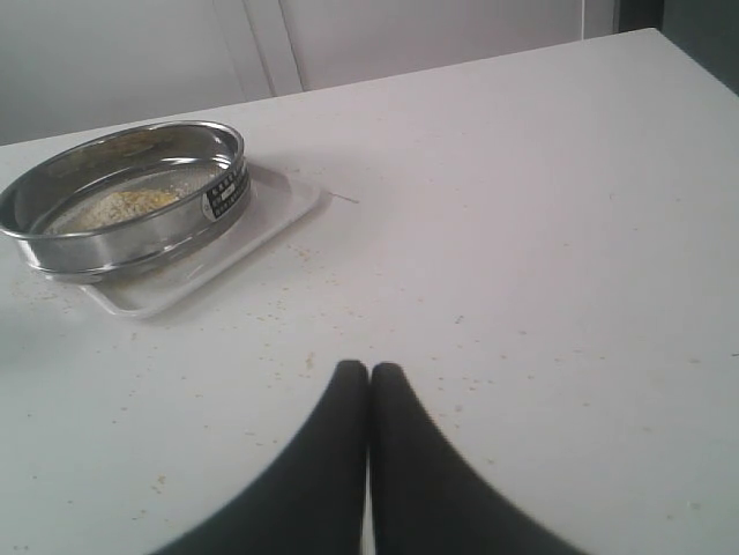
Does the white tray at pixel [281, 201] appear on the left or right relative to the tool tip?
left
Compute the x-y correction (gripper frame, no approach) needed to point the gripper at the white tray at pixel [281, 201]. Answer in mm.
72 to the left / 58 down
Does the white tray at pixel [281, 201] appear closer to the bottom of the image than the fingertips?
no
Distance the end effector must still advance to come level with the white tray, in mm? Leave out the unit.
385
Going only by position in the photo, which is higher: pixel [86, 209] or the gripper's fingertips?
pixel [86, 209]
